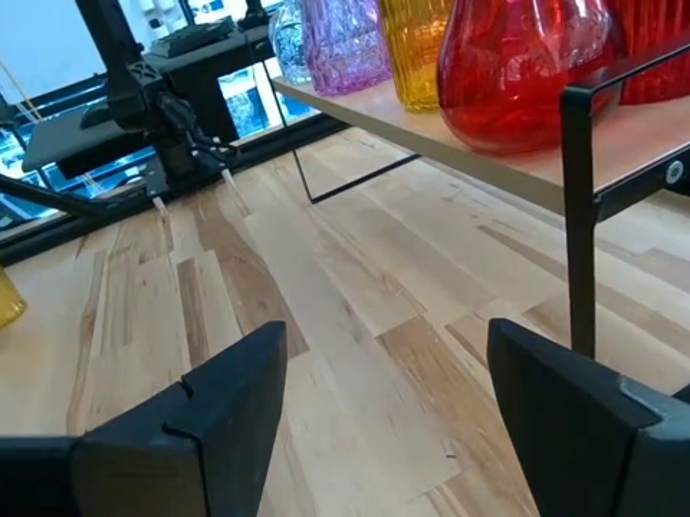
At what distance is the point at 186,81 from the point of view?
1.027 m

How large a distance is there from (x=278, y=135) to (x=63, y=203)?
1.100 feet

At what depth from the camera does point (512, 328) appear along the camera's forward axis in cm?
9.9

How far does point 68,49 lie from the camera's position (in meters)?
2.813

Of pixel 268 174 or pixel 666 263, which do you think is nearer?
pixel 666 263

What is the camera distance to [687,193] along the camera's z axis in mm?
376

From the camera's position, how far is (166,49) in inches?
42.53

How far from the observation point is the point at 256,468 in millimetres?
82

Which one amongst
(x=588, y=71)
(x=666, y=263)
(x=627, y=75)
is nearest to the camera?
(x=627, y=75)

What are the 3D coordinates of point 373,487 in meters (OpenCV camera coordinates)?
(0.015, 0.119, 0.241)

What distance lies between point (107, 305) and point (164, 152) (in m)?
0.287

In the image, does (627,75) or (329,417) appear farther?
(329,417)

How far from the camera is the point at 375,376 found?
0.303 meters

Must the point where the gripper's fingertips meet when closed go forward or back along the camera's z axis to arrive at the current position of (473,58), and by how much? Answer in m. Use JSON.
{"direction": "forward", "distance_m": 0.060}

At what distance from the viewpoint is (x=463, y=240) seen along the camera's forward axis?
0.407m

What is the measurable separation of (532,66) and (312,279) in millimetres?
288

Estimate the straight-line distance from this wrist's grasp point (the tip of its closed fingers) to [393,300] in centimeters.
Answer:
25.6

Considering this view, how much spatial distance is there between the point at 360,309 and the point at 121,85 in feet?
1.565

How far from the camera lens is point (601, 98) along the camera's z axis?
13.2cm

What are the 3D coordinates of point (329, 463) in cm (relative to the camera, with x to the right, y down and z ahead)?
(-0.8, 11.5, 25.9)

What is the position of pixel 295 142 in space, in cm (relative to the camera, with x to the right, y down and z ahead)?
(-8.0, -18.6, 75.2)

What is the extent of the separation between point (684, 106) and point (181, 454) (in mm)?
208

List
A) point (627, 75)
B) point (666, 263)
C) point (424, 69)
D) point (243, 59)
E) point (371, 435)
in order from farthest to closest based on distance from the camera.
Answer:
1. point (243, 59)
2. point (666, 263)
3. point (371, 435)
4. point (424, 69)
5. point (627, 75)

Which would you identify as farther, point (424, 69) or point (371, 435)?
point (371, 435)

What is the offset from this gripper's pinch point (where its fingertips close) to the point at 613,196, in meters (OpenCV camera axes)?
(0.074, -0.039, 0.037)

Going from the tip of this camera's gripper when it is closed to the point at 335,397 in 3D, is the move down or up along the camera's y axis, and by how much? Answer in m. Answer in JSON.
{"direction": "down", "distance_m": 0.070}

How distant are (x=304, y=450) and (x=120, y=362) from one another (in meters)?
0.209
